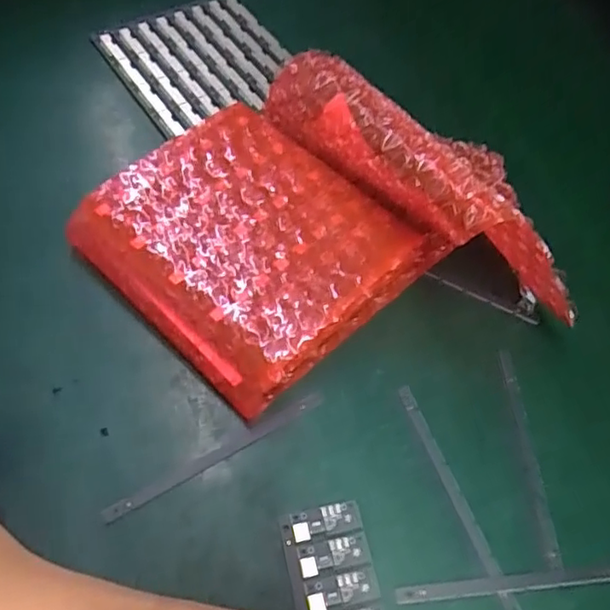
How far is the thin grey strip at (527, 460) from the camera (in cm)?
24.9
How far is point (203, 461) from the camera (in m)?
0.24
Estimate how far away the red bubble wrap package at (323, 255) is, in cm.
25.7
